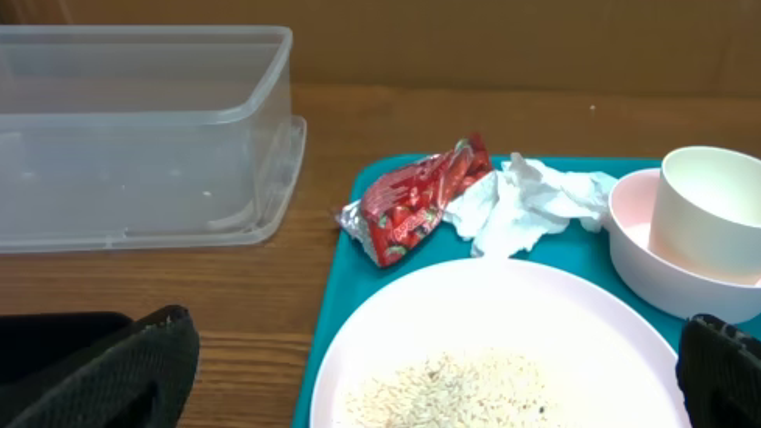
Which way should the camera pan to bring the plate at x=509, y=304 to the middle of the frame: left or right?
a. left
b. right
b.
If a hook dragged the white napkin at x=520, y=206 horizontally until it reached the nearer side edge of the picture, would it move left or right?
a. left
b. right
b.
